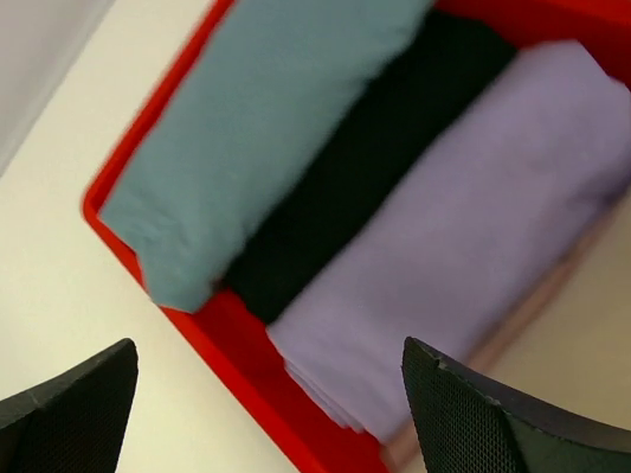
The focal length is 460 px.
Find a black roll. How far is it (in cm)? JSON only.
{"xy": [369, 154], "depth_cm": 28.6}
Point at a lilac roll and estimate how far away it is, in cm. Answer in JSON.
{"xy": [464, 237], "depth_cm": 24.9}
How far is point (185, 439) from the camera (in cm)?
38.4
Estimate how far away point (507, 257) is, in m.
0.25
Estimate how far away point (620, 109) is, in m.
0.23
